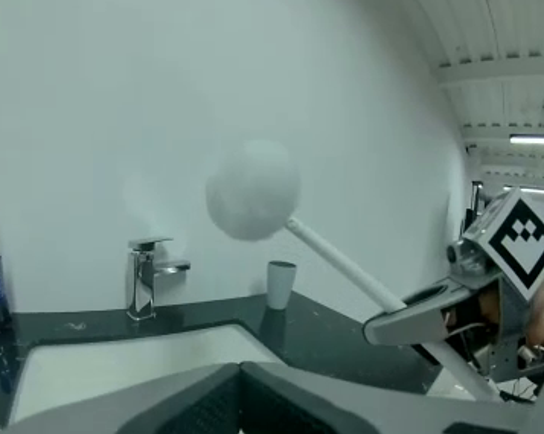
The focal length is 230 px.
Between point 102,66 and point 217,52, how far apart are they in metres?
0.328

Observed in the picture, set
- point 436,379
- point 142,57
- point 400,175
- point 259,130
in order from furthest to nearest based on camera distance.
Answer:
1. point 400,175
2. point 259,130
3. point 142,57
4. point 436,379

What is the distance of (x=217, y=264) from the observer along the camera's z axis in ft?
2.124

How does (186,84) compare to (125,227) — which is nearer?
(125,227)

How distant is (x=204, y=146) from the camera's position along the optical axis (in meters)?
0.606

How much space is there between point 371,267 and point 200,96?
46.46 inches

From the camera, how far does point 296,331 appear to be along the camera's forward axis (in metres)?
0.554

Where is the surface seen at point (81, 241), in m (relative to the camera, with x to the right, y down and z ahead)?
(-0.430, 0.046, 0.419)

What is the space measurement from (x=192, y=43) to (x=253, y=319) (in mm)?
794

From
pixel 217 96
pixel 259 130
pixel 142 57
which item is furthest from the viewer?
pixel 259 130

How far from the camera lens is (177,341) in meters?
0.433

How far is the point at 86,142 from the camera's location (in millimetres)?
417

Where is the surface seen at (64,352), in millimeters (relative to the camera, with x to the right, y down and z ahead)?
(-396, 255, 292)

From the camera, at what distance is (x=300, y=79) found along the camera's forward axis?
0.835m

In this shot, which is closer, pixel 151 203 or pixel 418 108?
pixel 151 203

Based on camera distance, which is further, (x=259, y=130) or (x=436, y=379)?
(x=259, y=130)

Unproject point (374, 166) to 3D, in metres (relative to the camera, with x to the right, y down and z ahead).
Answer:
(0.546, -0.274, 1.206)

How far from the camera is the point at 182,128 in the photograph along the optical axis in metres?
0.563

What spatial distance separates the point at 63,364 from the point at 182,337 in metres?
0.256

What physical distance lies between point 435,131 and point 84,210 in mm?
2790

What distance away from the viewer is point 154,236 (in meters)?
0.531

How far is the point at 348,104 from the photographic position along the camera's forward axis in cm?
103.5

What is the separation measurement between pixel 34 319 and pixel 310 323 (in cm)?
70.5
